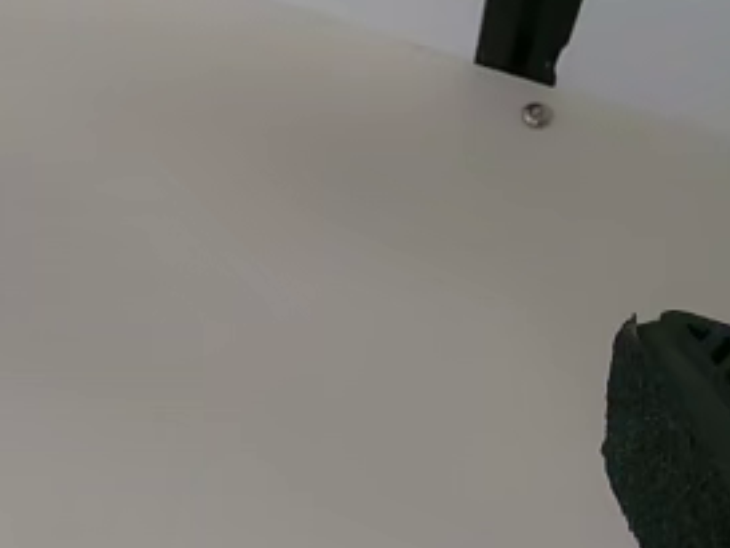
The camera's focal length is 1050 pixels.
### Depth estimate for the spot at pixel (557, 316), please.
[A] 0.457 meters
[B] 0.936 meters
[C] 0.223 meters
A

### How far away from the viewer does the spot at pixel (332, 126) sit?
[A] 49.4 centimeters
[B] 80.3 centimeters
A

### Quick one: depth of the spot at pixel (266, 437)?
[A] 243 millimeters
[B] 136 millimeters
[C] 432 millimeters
C

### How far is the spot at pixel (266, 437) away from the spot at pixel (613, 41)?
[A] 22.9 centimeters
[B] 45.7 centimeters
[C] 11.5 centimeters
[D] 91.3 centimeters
A

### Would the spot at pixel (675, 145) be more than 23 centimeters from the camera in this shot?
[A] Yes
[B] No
A

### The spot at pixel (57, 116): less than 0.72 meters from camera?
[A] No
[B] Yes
B

